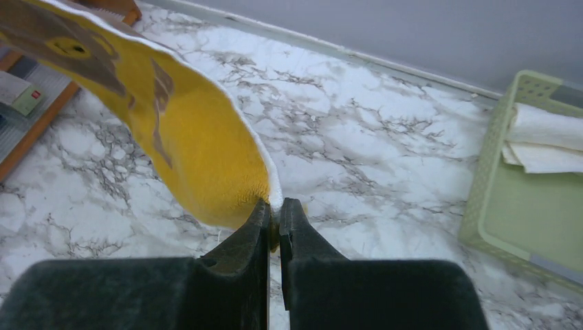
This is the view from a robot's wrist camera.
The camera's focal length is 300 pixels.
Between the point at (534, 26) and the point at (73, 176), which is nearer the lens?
point at (534, 26)
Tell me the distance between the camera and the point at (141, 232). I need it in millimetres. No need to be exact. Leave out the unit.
479
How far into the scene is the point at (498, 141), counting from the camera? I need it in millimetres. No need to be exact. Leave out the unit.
428
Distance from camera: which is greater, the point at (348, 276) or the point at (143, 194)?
point at (143, 194)
